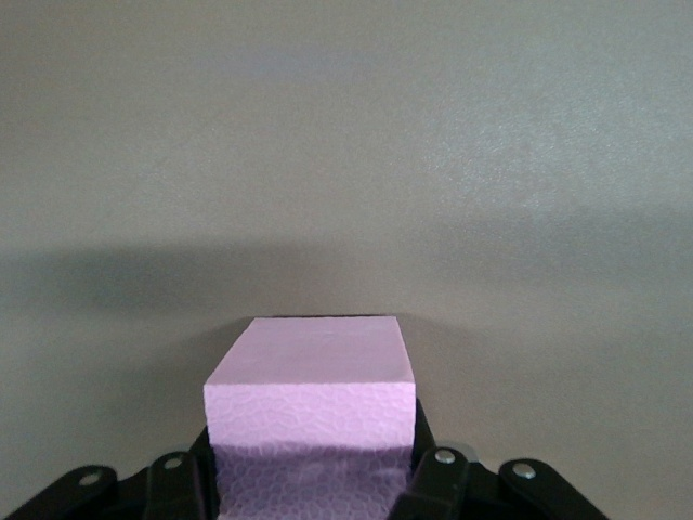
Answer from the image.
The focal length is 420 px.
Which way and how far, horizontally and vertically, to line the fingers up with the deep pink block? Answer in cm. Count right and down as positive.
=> 0.0, -2.7
